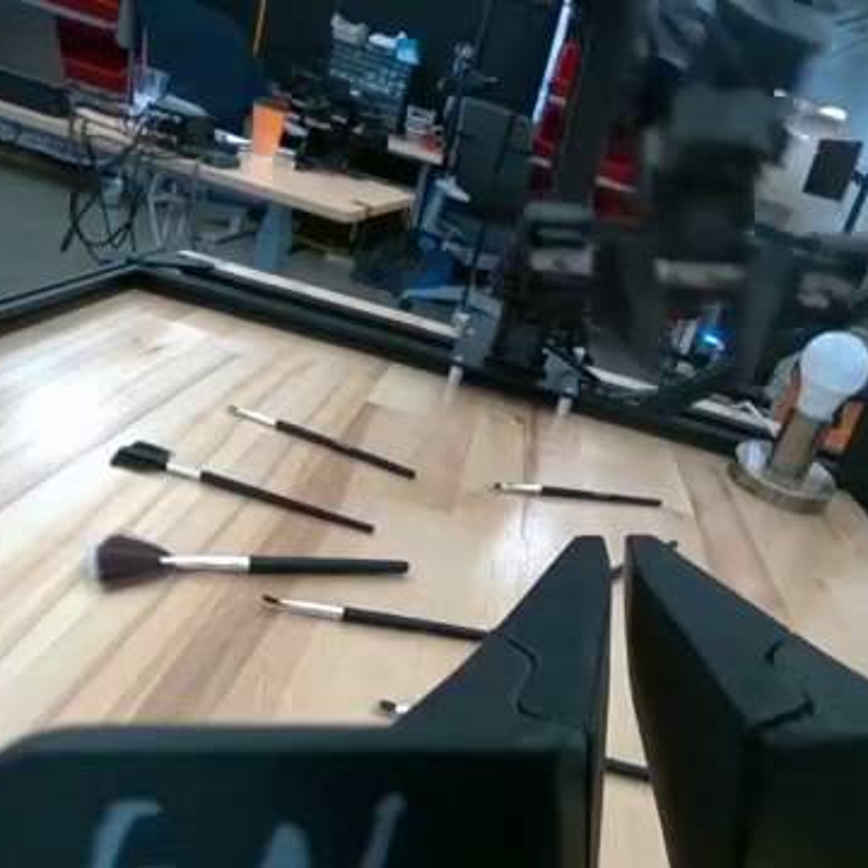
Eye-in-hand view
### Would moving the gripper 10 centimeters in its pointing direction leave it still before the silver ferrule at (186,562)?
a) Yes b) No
a

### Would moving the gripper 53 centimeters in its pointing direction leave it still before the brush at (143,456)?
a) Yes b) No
b

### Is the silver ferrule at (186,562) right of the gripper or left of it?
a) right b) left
b

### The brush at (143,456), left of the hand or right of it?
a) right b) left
b

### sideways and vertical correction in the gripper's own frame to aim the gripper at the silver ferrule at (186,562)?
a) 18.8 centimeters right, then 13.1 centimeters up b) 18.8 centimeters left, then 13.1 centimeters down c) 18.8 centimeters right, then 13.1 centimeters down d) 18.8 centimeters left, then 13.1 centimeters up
b

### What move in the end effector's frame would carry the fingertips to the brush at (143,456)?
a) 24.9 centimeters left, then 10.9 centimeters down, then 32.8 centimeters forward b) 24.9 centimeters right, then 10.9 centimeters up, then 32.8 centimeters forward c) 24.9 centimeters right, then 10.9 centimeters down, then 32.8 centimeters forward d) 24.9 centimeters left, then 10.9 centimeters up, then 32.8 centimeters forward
a

